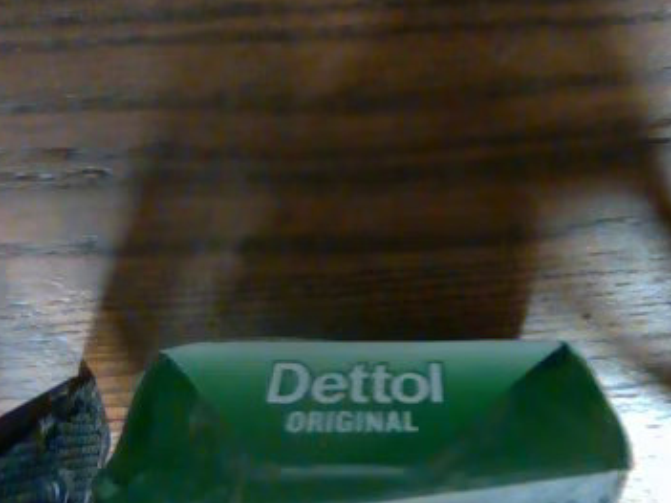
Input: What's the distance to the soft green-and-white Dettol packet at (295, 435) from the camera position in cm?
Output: 6.8 cm
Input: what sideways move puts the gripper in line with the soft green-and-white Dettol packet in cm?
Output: 1.1 cm left
